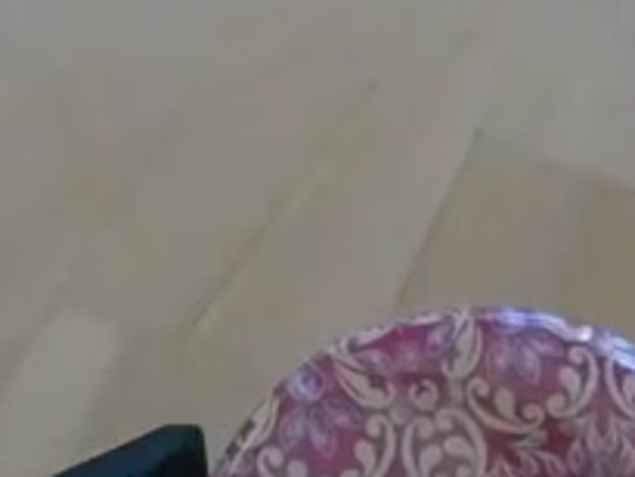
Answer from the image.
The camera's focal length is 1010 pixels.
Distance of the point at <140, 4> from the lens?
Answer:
18.4 centimeters
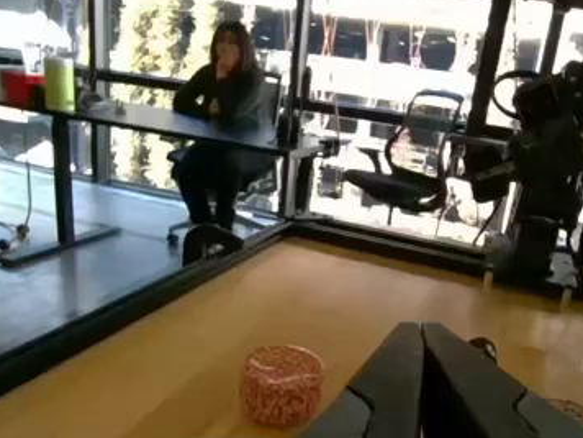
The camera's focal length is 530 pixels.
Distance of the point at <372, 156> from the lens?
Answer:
337.5 centimeters
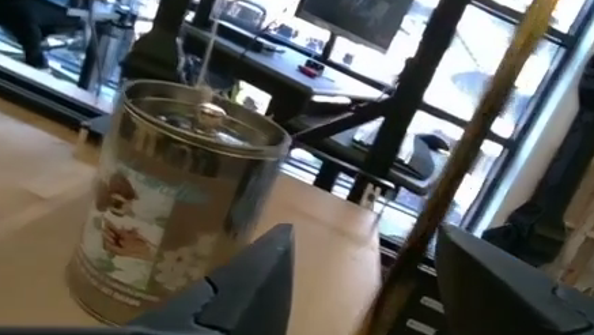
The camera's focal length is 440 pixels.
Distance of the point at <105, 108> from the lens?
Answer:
80.0 centimeters
